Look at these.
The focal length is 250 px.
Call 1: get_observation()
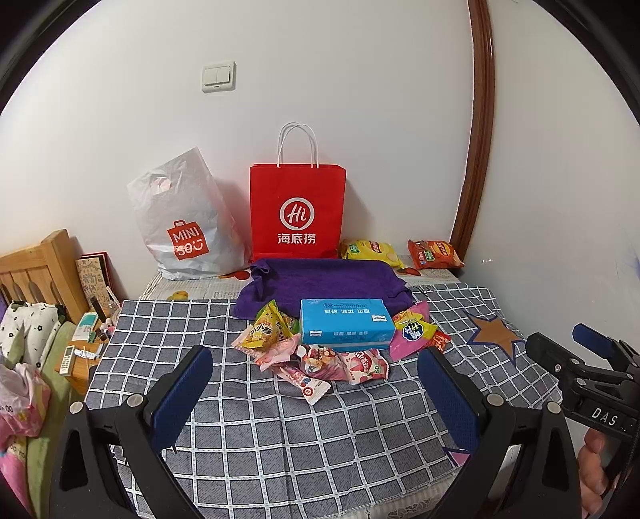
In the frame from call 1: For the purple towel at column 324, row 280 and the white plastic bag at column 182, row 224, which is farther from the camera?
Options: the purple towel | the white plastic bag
the purple towel
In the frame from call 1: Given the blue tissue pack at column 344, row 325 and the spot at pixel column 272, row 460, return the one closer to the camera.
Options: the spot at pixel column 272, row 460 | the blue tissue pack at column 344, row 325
the spot at pixel column 272, row 460
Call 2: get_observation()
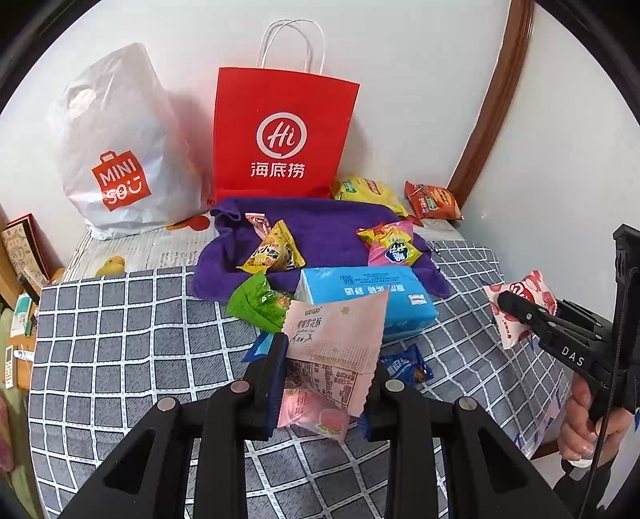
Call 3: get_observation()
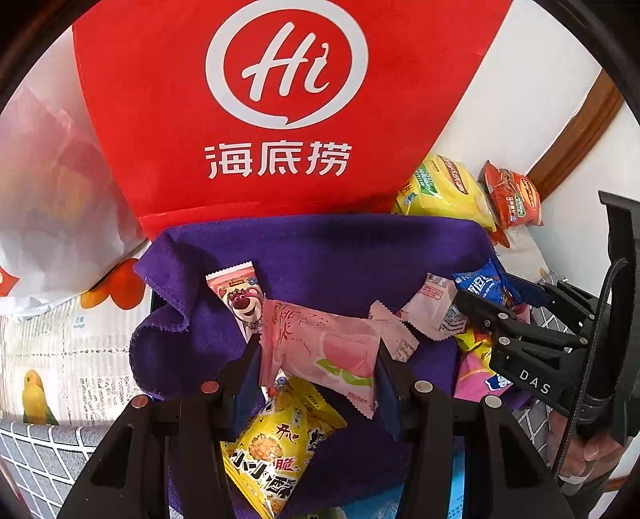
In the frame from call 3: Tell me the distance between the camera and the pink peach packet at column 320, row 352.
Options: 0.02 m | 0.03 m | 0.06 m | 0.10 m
0.10 m
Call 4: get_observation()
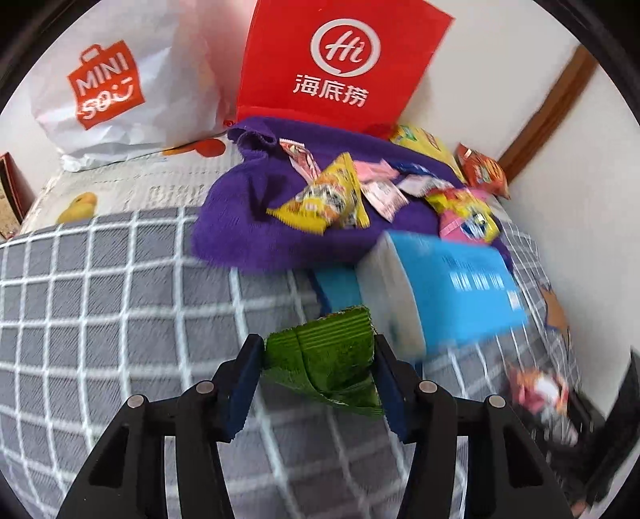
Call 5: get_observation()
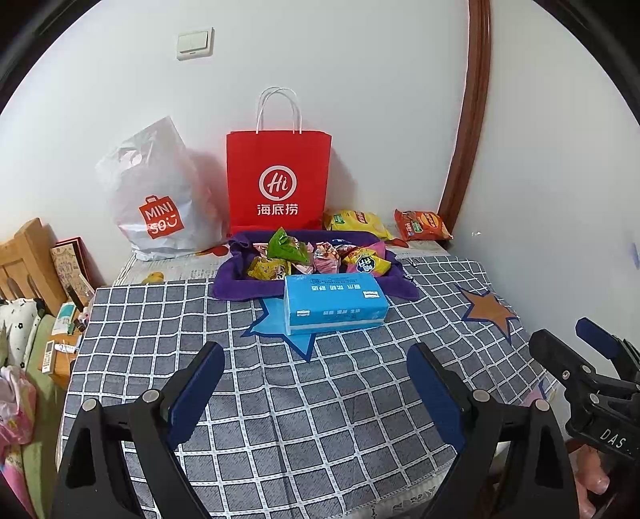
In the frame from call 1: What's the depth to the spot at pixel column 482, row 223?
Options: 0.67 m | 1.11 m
0.67 m
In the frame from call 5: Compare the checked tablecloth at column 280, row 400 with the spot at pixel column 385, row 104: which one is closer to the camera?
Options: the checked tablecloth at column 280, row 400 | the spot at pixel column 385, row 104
the checked tablecloth at column 280, row 400
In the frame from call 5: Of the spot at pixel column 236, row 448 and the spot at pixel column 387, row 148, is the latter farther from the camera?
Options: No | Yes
Yes
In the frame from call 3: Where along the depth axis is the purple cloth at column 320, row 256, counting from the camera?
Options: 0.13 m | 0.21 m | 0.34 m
0.21 m
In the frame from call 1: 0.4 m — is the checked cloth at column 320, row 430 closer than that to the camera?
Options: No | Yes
Yes
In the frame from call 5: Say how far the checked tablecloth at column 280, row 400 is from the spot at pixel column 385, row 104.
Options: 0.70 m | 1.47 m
0.70 m
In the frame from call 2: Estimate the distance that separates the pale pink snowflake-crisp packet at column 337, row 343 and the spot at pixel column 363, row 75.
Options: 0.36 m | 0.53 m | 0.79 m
0.53 m
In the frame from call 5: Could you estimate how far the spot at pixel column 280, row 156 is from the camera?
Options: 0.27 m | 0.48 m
0.48 m
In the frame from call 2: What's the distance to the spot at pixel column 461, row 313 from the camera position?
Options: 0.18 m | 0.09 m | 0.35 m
0.35 m
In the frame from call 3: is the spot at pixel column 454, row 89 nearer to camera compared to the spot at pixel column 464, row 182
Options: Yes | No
Yes
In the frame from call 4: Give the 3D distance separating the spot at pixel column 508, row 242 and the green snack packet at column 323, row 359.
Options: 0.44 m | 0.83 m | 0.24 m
0.44 m
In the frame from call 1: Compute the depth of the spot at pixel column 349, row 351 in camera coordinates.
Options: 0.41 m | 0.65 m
0.41 m
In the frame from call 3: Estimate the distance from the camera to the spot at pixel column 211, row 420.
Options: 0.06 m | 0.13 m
0.06 m
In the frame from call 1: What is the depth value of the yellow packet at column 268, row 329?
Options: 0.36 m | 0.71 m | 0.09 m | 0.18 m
0.36 m
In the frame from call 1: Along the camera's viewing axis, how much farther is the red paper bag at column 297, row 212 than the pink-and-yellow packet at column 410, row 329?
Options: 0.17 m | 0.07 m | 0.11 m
0.17 m
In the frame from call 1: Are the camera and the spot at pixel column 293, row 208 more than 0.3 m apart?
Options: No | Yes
Yes
